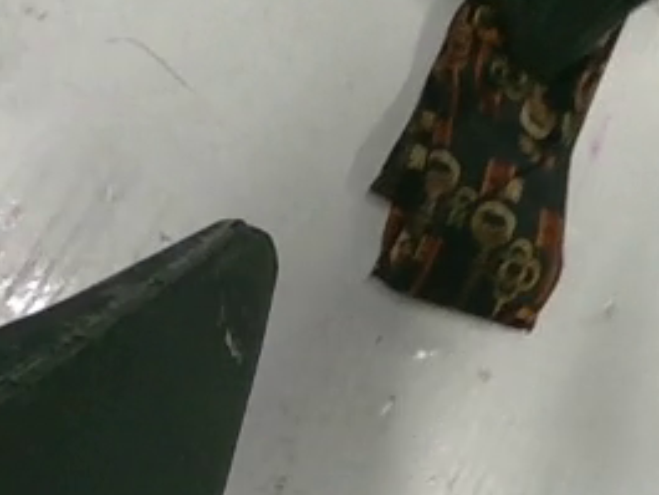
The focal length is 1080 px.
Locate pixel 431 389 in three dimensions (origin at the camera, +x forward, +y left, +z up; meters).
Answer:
(0.242, -0.023, -0.031)

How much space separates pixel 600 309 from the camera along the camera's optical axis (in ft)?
0.83

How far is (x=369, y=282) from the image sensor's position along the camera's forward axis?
0.24 m

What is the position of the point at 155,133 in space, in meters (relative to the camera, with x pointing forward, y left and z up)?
(0.239, 0.035, 0.024)

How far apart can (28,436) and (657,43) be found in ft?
0.69

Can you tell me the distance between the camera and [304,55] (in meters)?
0.25

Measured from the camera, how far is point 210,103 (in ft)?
0.79

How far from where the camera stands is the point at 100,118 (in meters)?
0.24

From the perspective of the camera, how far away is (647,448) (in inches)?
9.83

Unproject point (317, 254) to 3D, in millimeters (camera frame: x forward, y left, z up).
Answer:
(241, 2, -1)

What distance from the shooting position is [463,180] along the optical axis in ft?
0.78

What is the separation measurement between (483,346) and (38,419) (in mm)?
158

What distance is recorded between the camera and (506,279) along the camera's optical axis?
239 mm

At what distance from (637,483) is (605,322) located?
0.04m

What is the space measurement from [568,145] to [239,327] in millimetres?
124

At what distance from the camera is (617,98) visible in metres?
0.26
